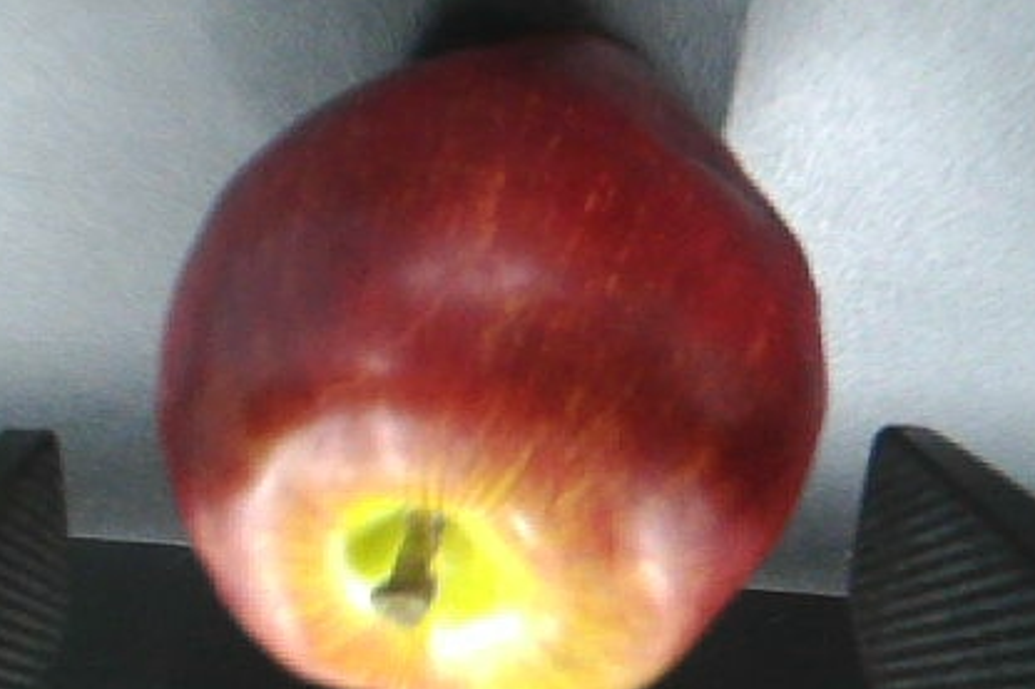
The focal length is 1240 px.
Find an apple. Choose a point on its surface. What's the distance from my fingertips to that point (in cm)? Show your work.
Where the fingertips would meet: at (465, 529), depth ≈ 12.0 cm
Apple: at (496, 364), depth ≈ 11.5 cm
Ahead = object depth - fingertip depth = 11.5 - 12.0 = -0.5 cm
Right of the fingertips ≈ 0.3 cm
Down from the fingertips ≈ -1.7 cm
Straight-line distance = √(ahead² + right² + down²) = √((-0.5)² + 0.3² + (-1.7)²) = 1.8 cm
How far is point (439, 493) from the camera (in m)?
0.12
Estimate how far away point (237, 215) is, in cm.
14.1
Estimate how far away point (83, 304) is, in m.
0.22
